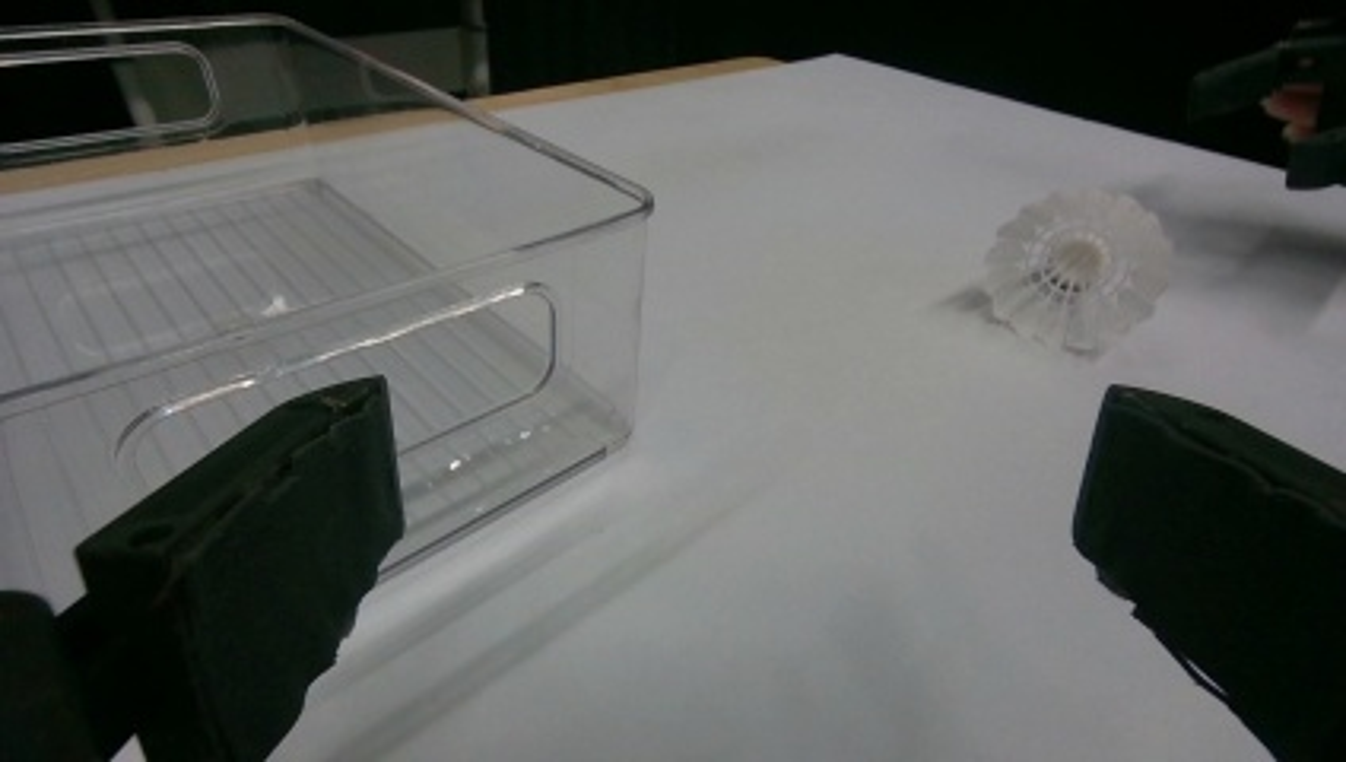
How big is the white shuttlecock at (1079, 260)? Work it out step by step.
Physical span ≈ 6.1 cm
Opposite edges: (1059, 343), (1097, 192)
Apparent span = √((1097 - 1059)² + (343 - 192)²) = 156 px
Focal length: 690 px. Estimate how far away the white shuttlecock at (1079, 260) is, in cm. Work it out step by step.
Depth = focal length · physical span / apparent span = 690 · 6.1 / 156 = 27.0 cm
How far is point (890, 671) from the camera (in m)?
0.16
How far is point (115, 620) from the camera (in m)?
0.05
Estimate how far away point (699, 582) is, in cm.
17.5
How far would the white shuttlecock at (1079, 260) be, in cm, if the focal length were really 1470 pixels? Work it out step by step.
Depth = focal length · physical span / apparent span = 1470 · 6.1 / 156 = 57.5 cm
